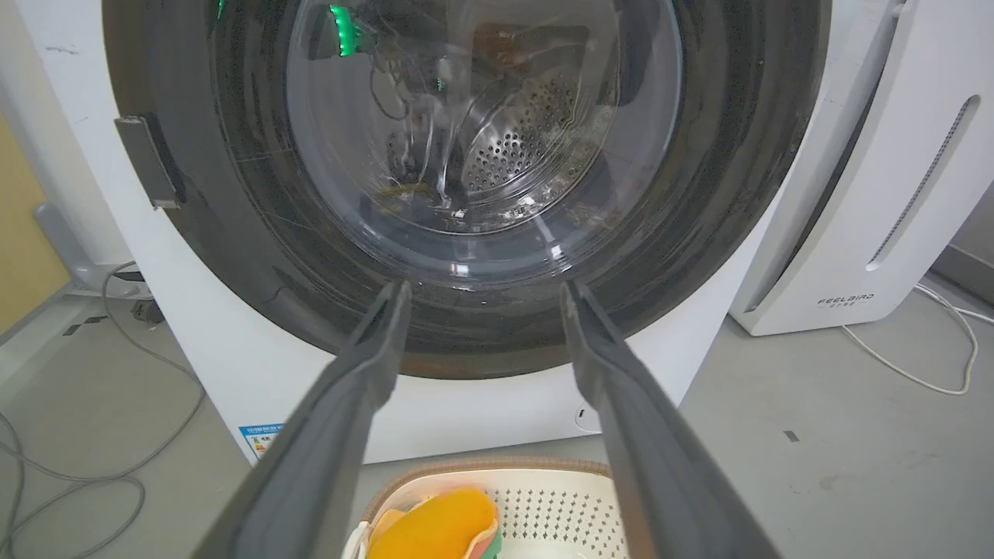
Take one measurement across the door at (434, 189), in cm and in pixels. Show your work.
Actual size ≈ 48.8 cm
Edge pixels: (145, 189), (777, 189)
Size in the image = 777 - 145 = 632 px
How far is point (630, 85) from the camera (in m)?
0.32
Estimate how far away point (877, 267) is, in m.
0.69
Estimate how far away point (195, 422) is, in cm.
60.6
